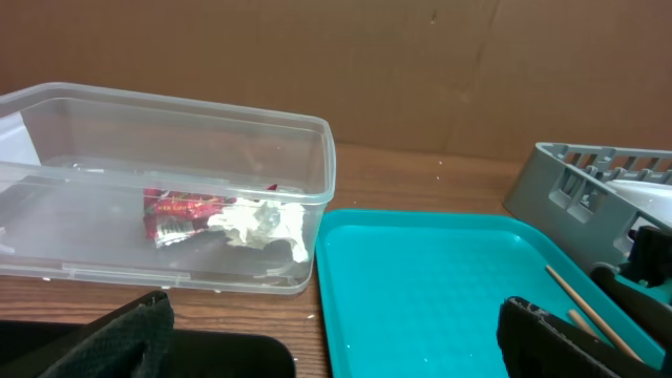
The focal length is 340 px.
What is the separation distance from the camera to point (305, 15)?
20.04 inches

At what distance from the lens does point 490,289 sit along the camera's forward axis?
35.6cm

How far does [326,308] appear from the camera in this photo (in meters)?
0.284

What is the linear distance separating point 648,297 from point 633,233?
66 mm

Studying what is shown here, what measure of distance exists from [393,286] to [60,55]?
1.907 feet

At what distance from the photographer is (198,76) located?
0.540 metres

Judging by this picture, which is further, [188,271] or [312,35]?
[312,35]

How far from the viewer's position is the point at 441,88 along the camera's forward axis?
0.592m

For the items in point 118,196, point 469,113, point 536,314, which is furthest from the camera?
point 469,113

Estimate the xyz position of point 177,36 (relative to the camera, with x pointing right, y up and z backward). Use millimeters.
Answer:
(-239, 231, -507)

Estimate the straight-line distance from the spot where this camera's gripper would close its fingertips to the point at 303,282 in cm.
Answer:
22.2

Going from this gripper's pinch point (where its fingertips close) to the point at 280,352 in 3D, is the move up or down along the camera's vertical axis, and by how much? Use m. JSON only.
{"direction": "down", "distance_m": 0.068}

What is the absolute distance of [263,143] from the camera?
413mm

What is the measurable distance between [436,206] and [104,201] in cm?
39.3

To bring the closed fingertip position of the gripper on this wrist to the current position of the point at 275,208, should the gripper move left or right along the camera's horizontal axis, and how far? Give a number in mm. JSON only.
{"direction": "left", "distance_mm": 47}

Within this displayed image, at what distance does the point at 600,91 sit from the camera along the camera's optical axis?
0.630m

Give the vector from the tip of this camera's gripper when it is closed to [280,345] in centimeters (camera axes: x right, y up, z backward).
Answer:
(-3.5, -6.4, -11.9)

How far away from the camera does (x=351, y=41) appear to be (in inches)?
21.08

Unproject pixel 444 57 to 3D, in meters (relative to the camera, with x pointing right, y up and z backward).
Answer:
(0.178, 0.221, -0.564)

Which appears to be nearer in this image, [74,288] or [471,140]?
[74,288]

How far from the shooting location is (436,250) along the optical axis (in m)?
0.397

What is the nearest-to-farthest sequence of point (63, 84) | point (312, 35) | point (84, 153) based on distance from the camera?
point (63, 84) < point (84, 153) < point (312, 35)

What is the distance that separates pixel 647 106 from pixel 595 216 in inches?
17.27

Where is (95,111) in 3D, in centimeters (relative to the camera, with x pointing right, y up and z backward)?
(-27.2, 8.8, -37.9)

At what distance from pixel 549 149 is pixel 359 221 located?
30.6 cm

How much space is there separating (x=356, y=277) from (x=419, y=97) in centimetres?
38.0

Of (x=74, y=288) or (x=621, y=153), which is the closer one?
(x=74, y=288)
